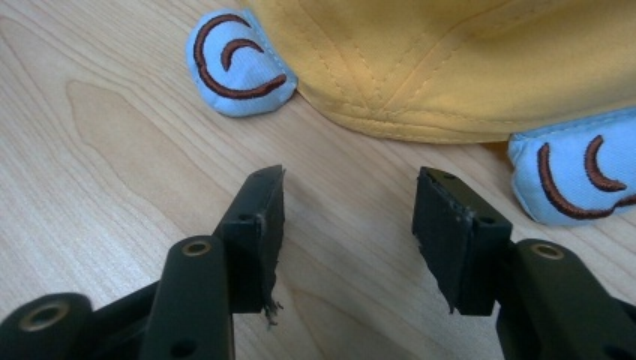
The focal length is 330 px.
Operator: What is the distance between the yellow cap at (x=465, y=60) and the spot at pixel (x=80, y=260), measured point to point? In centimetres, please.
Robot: roughly 13.7 centimetres
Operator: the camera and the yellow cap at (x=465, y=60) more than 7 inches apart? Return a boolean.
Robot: false
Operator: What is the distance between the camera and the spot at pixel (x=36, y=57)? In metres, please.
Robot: About 0.142 metres from the camera.
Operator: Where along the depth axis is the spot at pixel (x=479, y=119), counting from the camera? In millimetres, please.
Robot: 102 millimetres.
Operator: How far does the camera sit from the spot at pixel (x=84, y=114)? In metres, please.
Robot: Roughly 0.130 metres from the viewpoint.
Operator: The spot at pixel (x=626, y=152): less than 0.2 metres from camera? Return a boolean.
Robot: true
